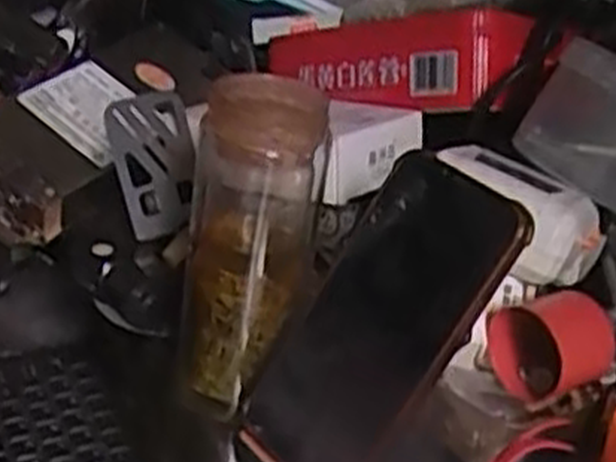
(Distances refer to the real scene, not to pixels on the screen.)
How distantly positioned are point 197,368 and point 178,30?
1.201 feet

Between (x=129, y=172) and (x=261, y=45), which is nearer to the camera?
(x=129, y=172)

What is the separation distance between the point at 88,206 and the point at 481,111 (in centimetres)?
30.3

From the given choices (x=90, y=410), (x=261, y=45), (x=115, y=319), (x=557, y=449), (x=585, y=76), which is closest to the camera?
(x=557, y=449)

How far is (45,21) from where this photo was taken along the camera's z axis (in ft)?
3.061

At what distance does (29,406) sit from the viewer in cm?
69.0

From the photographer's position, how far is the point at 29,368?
730 mm

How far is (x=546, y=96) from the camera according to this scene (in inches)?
23.30

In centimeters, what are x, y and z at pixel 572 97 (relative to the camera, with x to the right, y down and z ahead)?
(14.6, -7.4, 56.5)

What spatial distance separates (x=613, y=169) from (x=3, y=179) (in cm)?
38.7

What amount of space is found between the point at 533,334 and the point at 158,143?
0.256m

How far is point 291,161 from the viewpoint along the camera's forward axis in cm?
47.9

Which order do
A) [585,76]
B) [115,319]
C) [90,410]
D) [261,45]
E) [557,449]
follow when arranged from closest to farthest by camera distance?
[557,449] → [585,76] → [115,319] → [90,410] → [261,45]

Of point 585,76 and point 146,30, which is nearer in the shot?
point 585,76

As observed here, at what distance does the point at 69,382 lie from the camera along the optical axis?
0.715 meters

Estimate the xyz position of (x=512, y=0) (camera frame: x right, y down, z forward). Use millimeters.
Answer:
(141, -159, 702)

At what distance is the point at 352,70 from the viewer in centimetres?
67.3

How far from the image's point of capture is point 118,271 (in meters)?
0.609

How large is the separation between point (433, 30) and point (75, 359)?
1.137 feet

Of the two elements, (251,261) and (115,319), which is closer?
(251,261)

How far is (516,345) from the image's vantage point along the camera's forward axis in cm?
49.2

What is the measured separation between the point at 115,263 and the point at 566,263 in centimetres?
27.5

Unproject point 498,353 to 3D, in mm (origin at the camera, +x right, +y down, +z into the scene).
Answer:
(95, 61, 504)
